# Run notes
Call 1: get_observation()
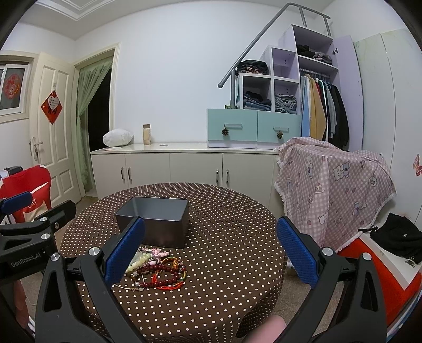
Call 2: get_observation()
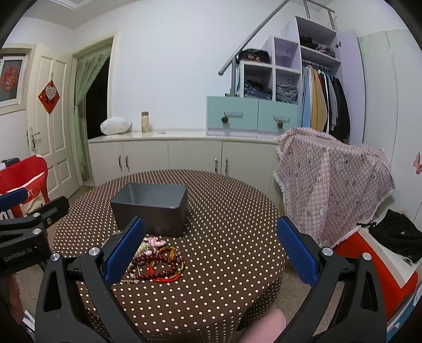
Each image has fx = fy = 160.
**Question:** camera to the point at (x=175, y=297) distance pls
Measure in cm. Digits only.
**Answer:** 16.4

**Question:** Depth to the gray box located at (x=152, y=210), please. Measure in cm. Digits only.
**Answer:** 26.3

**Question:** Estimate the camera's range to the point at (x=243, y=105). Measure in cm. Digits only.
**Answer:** 107.3

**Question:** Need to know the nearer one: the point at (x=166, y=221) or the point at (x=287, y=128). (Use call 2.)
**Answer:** point at (x=166, y=221)

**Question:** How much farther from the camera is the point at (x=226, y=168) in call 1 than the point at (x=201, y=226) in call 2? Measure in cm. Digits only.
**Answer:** 80.5

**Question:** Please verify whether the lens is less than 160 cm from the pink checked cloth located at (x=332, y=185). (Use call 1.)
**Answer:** yes

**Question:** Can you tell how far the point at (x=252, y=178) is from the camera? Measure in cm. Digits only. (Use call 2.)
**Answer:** 114.5

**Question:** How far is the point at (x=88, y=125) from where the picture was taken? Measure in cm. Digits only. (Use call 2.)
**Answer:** 191.7

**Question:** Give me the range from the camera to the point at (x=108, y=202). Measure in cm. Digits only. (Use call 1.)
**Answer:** 45.9

